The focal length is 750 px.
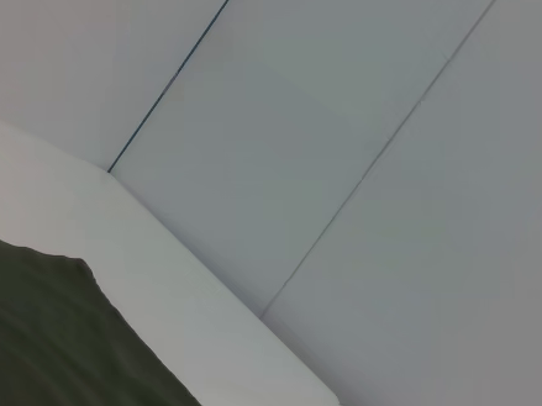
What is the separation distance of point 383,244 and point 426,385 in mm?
191

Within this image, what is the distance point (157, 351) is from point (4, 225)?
0.624 ft

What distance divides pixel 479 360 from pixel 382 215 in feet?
0.755

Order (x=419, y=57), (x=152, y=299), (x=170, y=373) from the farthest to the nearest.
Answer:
(x=419, y=57), (x=152, y=299), (x=170, y=373)

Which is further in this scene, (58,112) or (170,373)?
(58,112)

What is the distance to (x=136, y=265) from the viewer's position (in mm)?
874

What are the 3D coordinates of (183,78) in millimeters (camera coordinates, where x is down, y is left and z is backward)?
(-209, 146, -1255)

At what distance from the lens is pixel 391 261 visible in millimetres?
1005

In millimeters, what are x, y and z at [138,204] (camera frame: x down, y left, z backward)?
(2, 210, -1192)

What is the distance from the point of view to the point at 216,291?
3.357 ft

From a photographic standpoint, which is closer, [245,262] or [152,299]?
[152,299]

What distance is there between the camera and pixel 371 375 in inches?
38.45

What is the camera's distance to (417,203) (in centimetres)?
100.9

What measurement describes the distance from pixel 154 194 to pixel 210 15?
310mm

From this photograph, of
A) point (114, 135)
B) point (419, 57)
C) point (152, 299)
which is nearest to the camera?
point (152, 299)

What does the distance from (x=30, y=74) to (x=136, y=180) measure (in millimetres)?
255

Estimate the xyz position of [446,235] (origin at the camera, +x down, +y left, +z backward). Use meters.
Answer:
(0.042, -0.226, -0.979)

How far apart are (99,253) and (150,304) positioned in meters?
0.091

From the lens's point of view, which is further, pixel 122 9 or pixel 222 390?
pixel 122 9

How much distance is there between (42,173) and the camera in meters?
0.972

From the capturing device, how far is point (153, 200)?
4.015ft

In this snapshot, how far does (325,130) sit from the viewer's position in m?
1.107

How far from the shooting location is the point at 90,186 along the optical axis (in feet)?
3.557
